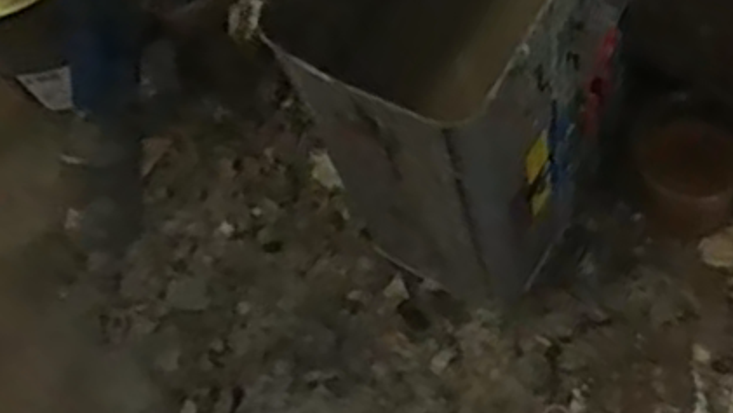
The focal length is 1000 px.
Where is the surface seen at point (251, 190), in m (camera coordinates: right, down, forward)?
(-0.072, -0.011, 0.670)

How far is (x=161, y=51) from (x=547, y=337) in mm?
282

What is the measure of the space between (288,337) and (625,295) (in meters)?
0.205

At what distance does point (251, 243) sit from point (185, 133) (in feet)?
0.314

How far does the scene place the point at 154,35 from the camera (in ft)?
1.460

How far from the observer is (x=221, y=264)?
2.159ft

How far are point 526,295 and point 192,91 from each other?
0.860 ft

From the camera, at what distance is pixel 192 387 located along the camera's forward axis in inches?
24.58

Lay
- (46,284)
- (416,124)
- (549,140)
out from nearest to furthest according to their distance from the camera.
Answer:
(416,124) → (549,140) → (46,284)

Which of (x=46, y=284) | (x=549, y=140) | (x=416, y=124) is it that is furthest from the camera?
(x=46, y=284)

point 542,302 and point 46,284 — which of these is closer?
point 542,302

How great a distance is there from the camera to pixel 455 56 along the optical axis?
48.7 cm

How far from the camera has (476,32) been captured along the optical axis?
0.488m

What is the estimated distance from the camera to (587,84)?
1.633 feet

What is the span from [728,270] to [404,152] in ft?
0.860

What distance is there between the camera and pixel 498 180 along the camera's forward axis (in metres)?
0.454

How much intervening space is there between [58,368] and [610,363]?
33.0 cm

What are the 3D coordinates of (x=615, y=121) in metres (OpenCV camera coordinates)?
(0.151, -0.051, 0.594)

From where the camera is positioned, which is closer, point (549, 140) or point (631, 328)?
point (549, 140)

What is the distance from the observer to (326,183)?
26.10 inches

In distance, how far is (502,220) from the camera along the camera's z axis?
495 mm

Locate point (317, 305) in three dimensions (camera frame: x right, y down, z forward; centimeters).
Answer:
(-2.8, 6.0, 63.1)

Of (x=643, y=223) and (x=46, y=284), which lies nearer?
(x=643, y=223)
